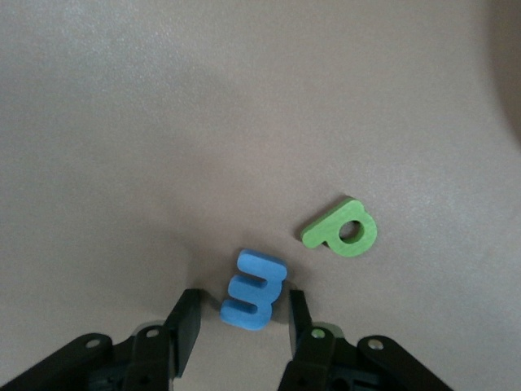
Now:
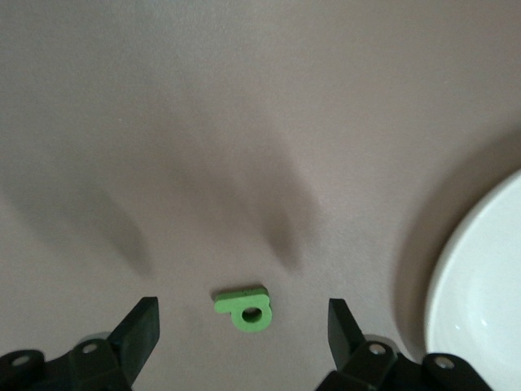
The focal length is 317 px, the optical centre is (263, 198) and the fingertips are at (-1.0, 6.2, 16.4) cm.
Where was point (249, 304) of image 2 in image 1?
[341, 221]
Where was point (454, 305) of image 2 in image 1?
out of view
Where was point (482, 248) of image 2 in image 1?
out of view
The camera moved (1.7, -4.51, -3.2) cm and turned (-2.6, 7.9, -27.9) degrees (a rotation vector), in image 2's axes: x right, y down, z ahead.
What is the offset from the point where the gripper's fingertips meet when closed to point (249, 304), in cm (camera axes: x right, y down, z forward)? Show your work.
Same point in image 1: (341, 221)
Lens distortion: small
Corrected for the turn = (341, 221) rotated by (2.6, -7.9, 27.9) degrees = (282, 229)
Parallax in y = 229 − 304 = -75 px
Pixels from centre = 229 − 198 = 31 px
Depth = (focal length × move down − pixels from centre × move ahead) / parallax = (317 × (-4.51) − 31 × (-3.2)) / (-75) = (-1429.67 − (-99.2)) / (-75) = -1330.47 / (-75) = 17.7 cm
Right of the camera = (x − centre x) × depth / focal length = (249 − 263) × 17.7 / 317 = -0.8 cm
Down from the camera = (y − centre y) × depth / focal length = (304 − 198) × 17.7 / 317 = 5.9 cm
From the fingertips = (right, down, depth) − fingertips = (-0.8, 5.9, 17.7) − (-1.0, 6.2, 16.4) = (0.2, -0.3, 1.3) cm
Would the fingertips close on that exact spot? maybe
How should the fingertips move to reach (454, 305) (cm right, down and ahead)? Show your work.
Same point in image 1: out of view, so can't triangulate
Depth ≈ 18.1 cm
Right of the camera ≈ 11.1 cm
Down from the camera ≈ 6.1 cm
From the fingertips = (right, down, depth) − fingertips = (11.1, 6.1, 18.1) − (-1.0, 6.2, 16.4) = (12.1, -0.1, 1.7) cm
Would the fingertips close on that exact spot? no
